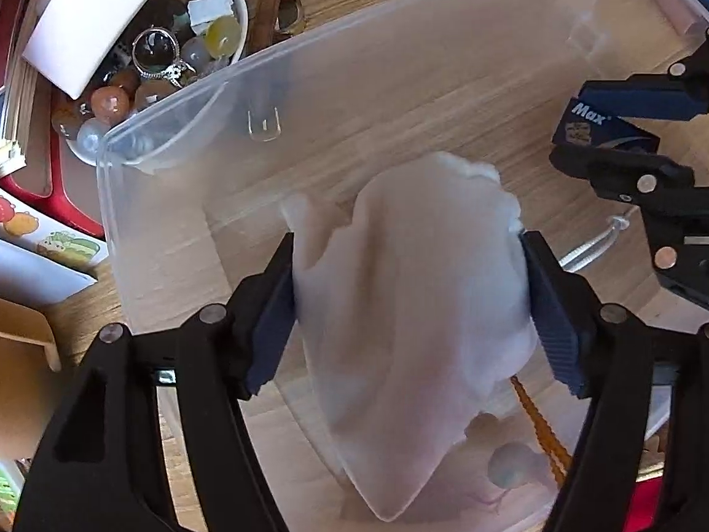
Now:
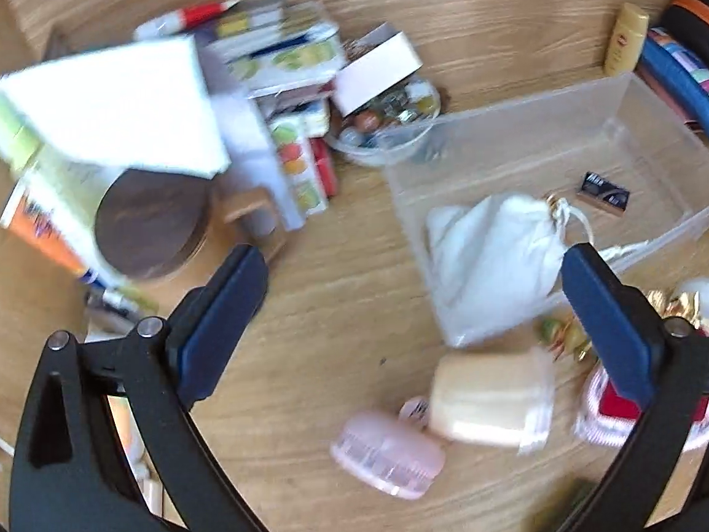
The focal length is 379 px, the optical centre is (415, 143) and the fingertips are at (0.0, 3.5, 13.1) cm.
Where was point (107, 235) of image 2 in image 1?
out of view
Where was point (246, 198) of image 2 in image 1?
out of view
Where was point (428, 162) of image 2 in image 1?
[256, 139]
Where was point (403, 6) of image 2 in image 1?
out of view
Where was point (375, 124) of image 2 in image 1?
[124, 105]
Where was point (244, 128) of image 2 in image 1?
out of view
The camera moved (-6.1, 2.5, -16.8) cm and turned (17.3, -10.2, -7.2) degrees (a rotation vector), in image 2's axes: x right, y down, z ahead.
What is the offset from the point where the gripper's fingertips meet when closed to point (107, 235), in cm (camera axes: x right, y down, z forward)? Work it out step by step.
Same point in image 1: out of view, so can't triangulate
Depth ≈ 16.6 cm
Right of the camera ≈ -18.4 cm
Down from the camera ≈ 5.6 cm
From the fingertips = (right, down, depth) - fingertips = (-18.4, 5.6, 16.6) - (0.0, 3.5, 13.1) = (-18.4, 2.1, 3.5) cm
Would the fingertips close on that exact spot? no
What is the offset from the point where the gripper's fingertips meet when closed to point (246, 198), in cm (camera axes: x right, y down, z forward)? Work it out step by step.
Same point in image 1: out of view, so can't triangulate
Depth ≈ 22.0 cm
Right of the camera ≈ -10.6 cm
Down from the camera ≈ 3.5 cm
From the fingertips = (right, down, depth) - fingertips = (-10.6, 3.5, 22.0) - (0.0, 3.5, 13.1) = (-10.6, 0.0, 8.9) cm
Would the fingertips close on that exact spot? no
